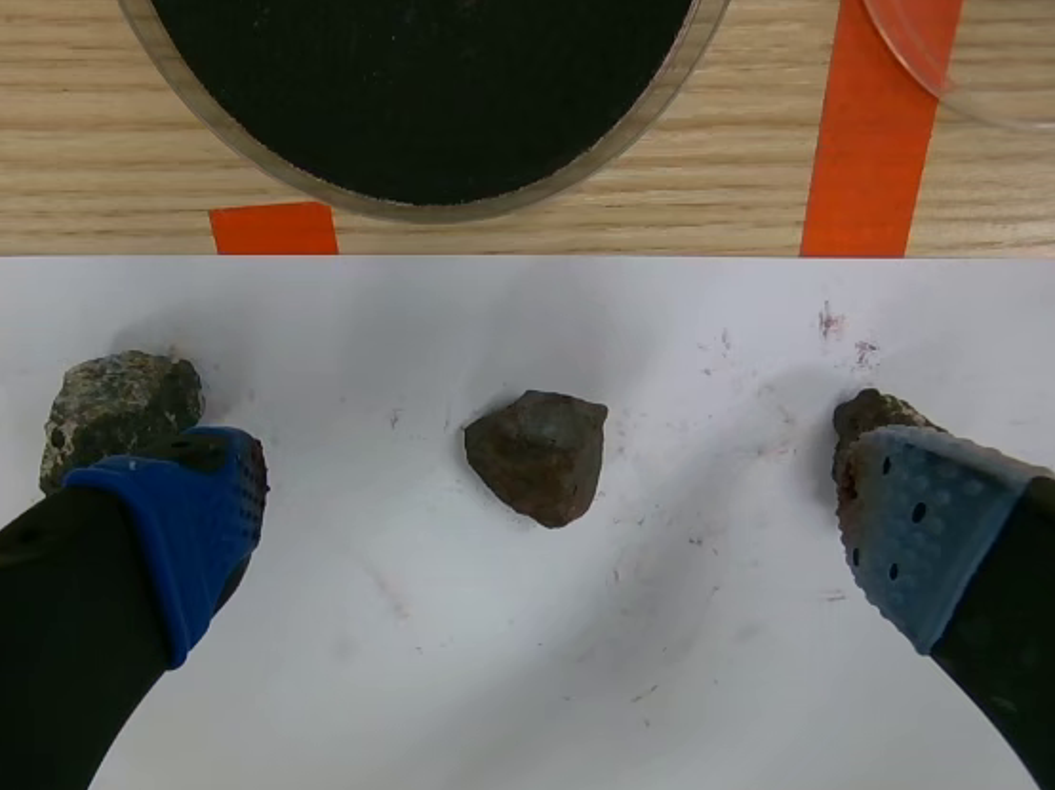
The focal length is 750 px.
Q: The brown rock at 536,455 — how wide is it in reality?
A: approximately 2.5 cm
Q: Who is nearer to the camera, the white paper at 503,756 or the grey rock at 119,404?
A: the grey rock
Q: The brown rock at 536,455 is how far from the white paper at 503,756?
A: approximately 8.9 cm
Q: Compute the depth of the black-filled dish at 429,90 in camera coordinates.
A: approximately 11.6 cm
